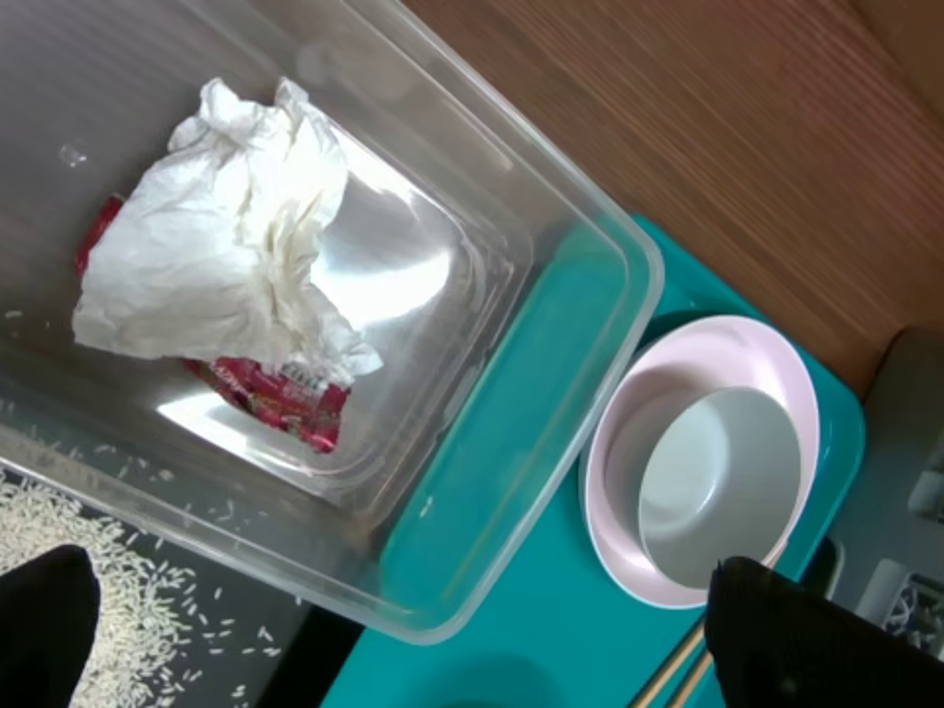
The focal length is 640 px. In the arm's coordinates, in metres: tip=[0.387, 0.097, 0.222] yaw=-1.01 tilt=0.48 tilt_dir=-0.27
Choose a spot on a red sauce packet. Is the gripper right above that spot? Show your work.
Red sauce packet: at (295, 402)
Spot straight below the gripper: (243, 375)
Gap right in the picture ≈ 0.023 m
Gap up in the picture ≈ -0.014 m
Picture right, in the arm's axes = (cos(yaw), sin(yaw)) = (cos(-1.01), sin(-1.01)) = (0.532, -0.847)
Picture up, in the arm's axes = (-sin(yaw), cos(yaw)) = (0.847, 0.532)
Move = gap right · picture right + gap up · picture up = 0.023 · (0.532, -0.847) + (-0.014) · (0.847, 0.532) = (0.000, -0.027) m
Goal = tip + move = (0.387, 0.097) + (0.000, -0.027) = (0.387, 0.070) m
Distance to move = √(0.000² + (-0.027)²) = 0.027 m
Lined up (within 0.02 m)? 0.027 ≥ 0.02, so no
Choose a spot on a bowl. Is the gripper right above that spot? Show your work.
Bowl: at (720, 488)
Spot straight below the gripper: (243, 375)
Gap right in the picture ≈ 0.302 m
Gap up in the picture ≈ -0.095 m
Picture right, in the arm's axes = (cos(yaw), sin(yaw)) = (cos(-1.01), sin(-1.01)) = (0.532, -0.847)
Picture up, in the arm's axes = (-sin(yaw), cos(yaw)) = (0.847, 0.532)
Move = gap right · picture right + gap up · picture up = 0.302 · (0.532, -0.847) + (-0.095) · (0.847, 0.532) = (0.080, -0.306) m
Goal = tip + move = (0.387, 0.097) + (0.080, -0.306) = (0.467, -0.209) m
Distance to move = √(0.080² + (-0.306)²) = 0.316 m
Lined up (within 0.02 m)? 0.316 ≥ 0.02, so no
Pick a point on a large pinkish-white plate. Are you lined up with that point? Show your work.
Large pinkish-white plate: at (724, 353)
Spot straight below the gripper: (243, 375)
Gap right in the picture ≈ 0.295 m
Gap up in the picture ≈ -0.006 m (as if seen from straight overhead; perspective puts the point's pixel above the landing spot)
Picture right, in the arm's axes = (cos(yaw), sin(yaw)) = (cos(-1.01), sin(-1.01)) = (0.532, -0.847)
Picture up, in the arm's axes = (-sin(yaw), cos(yaw)) = (0.847, 0.532)
Move = gap right · picture right + gap up · picture up = 0.295 · (0.532, -0.847) + (-0.006) · (0.847, 0.532) = (0.152, -0.253) m
Goal = tip + move = (0.387, 0.097) + (0.152, -0.253) = (0.539, -0.156) m
Distance to move = √(0.152² + (-0.253)²) = 0.295 m
Lined up (within 0.02 m)? 0.295 ≥ 0.02, so no
